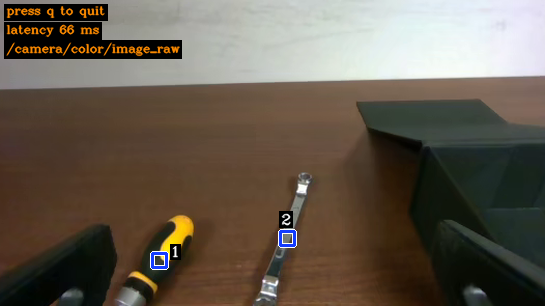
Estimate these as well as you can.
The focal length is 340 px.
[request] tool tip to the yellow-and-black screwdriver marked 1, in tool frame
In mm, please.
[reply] 91 mm to the left / 143 mm down / 117 mm forward
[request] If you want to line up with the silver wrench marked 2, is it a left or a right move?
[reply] Right
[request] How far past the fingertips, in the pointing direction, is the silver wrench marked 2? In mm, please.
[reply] 154 mm
